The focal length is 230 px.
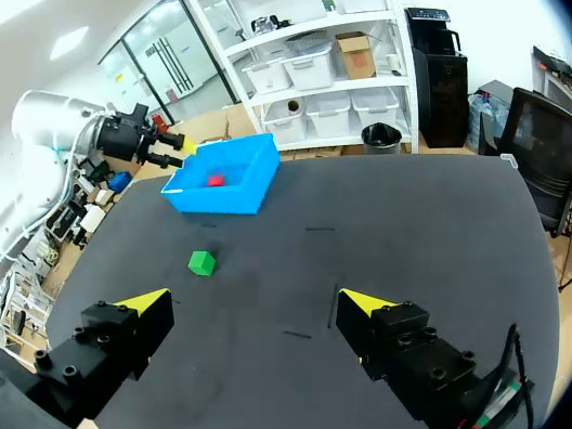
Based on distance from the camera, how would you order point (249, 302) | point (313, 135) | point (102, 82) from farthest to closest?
1. point (102, 82)
2. point (313, 135)
3. point (249, 302)

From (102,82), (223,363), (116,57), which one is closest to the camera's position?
(223,363)

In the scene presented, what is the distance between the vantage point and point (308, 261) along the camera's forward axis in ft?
1.04

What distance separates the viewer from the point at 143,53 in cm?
262.1

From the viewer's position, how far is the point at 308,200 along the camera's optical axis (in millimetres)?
396

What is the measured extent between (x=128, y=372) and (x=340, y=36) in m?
1.68

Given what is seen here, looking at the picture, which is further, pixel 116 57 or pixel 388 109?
pixel 116 57

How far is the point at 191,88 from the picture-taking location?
3.23m

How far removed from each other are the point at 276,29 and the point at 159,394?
1701mm

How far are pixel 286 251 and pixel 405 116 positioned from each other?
1527 mm

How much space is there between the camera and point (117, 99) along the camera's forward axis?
3124 mm

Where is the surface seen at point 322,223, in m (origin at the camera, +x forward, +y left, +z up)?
(0.354, -0.056, -0.014)

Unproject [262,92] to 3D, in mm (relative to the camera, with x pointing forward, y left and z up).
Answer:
(1421, 145, 843)

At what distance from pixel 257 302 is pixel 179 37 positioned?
3976mm

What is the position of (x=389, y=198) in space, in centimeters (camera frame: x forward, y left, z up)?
(34.2, -16.6, 2.5)

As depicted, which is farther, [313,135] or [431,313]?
[313,135]

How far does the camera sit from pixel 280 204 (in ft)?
1.35

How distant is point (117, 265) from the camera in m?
0.44

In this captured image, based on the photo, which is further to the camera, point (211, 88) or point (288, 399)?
point (211, 88)

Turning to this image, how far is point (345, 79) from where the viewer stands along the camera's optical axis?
3.870 feet

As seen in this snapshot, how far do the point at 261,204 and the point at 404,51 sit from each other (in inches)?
47.75

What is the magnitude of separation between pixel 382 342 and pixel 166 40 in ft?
13.81

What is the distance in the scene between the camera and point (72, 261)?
1.92m
